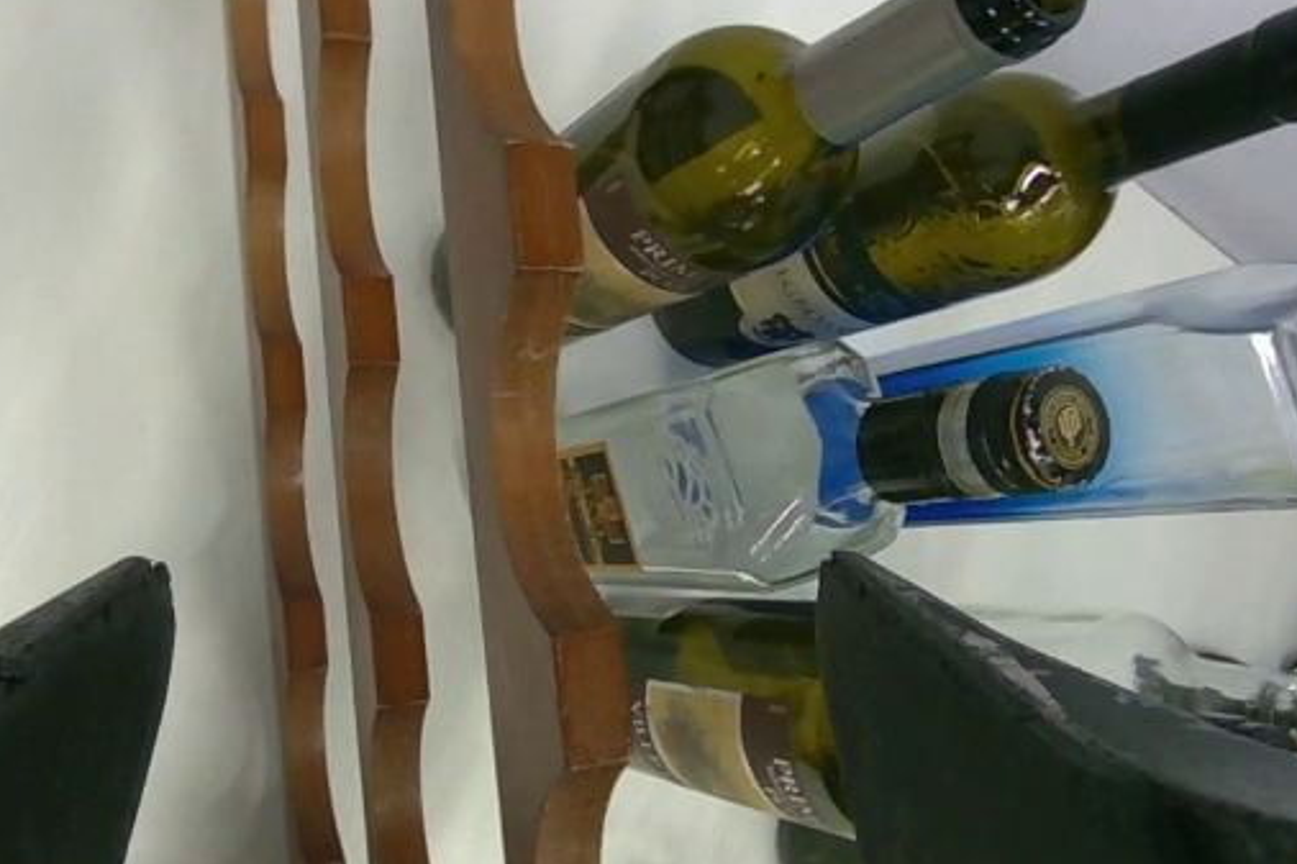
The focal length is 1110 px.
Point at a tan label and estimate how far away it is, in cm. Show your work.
Pixel: (619, 547)
Opposite edges: (578, 446), (612, 567)
Size in pixels = sqrt((612 - 578)**2 + (567 - 446)**2) = 126 px
True size ~ 4.3 cm
Distance = focal length * true size / size in pixels = 1110 * 4.3 / 126 = 37.9 cm
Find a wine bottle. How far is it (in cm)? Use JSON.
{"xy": [972, 208], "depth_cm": 36.5}
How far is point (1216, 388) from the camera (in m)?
0.30
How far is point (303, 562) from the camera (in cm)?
43.3
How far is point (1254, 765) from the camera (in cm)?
8.0
